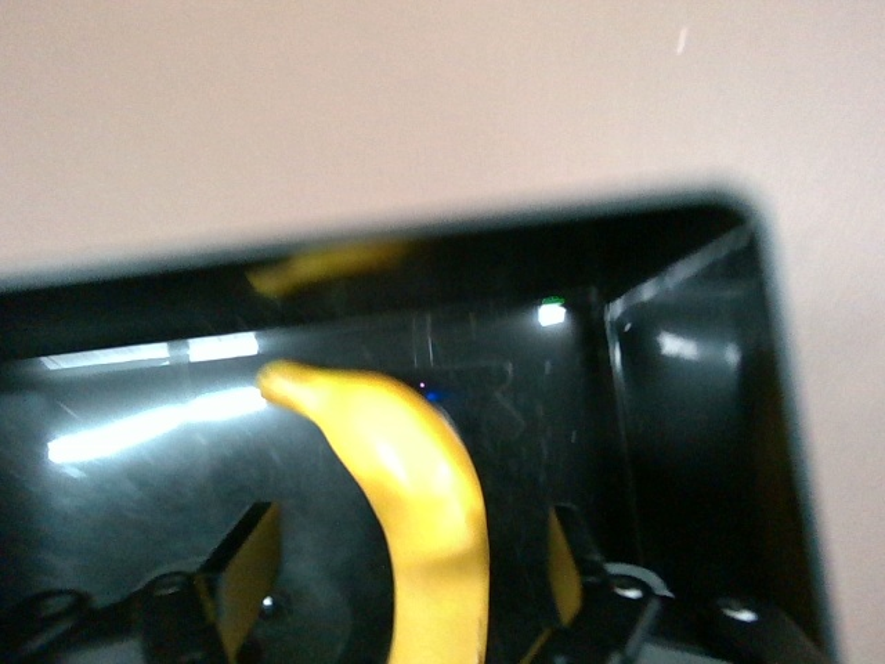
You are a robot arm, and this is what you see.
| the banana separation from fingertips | 0.017 m |
